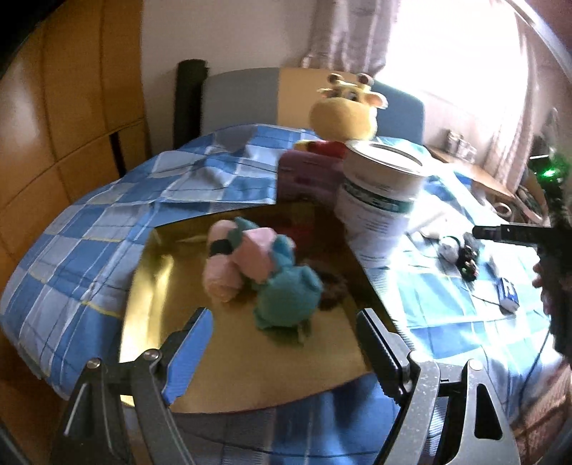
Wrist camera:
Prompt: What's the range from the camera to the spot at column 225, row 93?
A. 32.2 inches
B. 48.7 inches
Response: A.

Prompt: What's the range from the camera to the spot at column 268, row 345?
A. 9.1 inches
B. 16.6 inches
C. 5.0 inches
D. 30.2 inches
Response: A.

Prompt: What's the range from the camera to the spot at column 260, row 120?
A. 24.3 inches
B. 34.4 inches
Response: B.

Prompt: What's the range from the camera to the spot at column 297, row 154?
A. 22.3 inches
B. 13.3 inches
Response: B.

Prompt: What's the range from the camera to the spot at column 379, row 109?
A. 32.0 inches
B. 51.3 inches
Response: A.

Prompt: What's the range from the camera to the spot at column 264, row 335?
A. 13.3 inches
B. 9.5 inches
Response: B.

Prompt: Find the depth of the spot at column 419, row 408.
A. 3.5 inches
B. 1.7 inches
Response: B.

